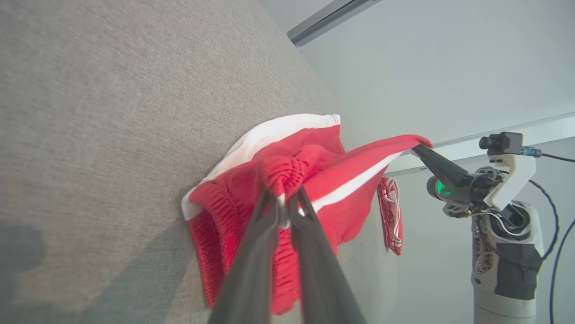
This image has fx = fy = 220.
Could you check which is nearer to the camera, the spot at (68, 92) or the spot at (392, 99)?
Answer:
the spot at (68, 92)
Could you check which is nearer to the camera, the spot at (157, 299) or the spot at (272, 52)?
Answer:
the spot at (157, 299)
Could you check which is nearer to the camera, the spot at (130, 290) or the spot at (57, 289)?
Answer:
the spot at (57, 289)
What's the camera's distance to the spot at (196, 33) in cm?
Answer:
18.8 cm
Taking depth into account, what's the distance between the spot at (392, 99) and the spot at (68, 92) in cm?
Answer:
86.4 cm
